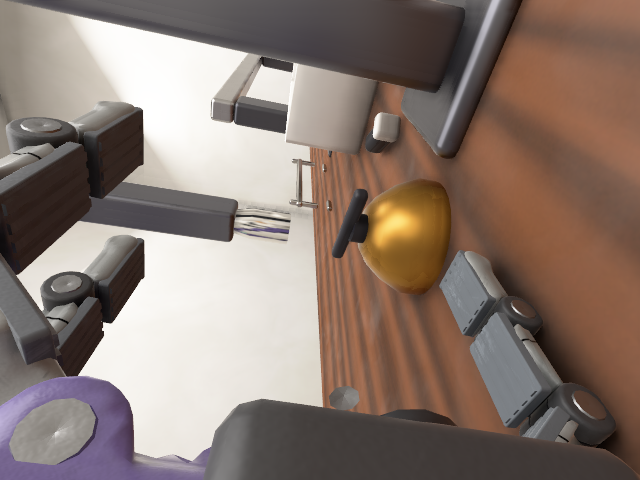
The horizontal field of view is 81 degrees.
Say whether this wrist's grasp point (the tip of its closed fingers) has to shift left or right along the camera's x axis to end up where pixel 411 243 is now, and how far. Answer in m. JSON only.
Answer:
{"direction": "right", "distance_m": 0.055}

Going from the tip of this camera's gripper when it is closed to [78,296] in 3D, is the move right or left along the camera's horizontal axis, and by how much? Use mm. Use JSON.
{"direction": "left", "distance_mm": 73}

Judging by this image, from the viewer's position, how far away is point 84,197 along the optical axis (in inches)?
3.98

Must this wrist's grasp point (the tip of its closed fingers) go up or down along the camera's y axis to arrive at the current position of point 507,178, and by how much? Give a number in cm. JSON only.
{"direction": "up", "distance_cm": 2.5}

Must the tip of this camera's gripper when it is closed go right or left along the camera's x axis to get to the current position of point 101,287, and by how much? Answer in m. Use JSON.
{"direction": "left", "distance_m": 0.070}

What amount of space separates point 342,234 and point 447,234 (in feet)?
0.20

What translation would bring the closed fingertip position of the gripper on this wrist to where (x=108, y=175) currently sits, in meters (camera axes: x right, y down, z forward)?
(-0.057, -0.018, -0.044)

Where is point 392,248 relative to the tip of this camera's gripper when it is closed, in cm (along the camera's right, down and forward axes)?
(4.6, 0.6, 5.4)

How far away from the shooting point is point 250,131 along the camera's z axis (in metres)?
2.35

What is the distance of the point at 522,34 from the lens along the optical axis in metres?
0.16

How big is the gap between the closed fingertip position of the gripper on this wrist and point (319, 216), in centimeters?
56.0

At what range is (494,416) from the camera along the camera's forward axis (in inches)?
5.71

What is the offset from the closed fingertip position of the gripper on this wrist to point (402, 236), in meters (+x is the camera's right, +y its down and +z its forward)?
(0.051, -0.001, 0.050)

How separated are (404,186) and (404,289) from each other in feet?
0.20

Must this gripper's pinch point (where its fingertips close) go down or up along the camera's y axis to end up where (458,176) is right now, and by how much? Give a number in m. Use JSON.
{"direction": "up", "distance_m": 0.033}

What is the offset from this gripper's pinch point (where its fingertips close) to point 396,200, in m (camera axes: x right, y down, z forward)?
(0.049, -0.021, 0.059)

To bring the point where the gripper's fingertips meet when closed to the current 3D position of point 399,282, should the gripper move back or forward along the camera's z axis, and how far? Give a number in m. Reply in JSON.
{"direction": "forward", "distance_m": 0.063}

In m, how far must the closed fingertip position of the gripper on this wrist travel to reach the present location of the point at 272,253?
2.10

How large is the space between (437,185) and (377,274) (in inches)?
2.49

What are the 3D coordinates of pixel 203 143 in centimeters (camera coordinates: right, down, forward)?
(-74.0, -61.3, 238.0)
